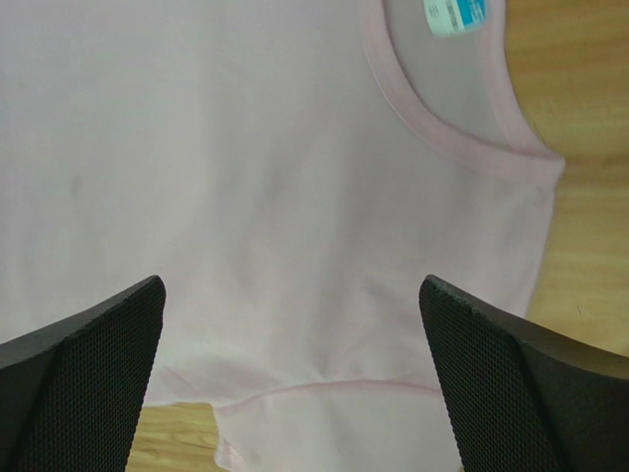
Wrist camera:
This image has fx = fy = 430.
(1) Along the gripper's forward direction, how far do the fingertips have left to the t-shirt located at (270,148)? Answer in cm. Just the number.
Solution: 12.3
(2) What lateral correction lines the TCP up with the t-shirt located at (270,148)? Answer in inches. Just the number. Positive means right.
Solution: -0.6
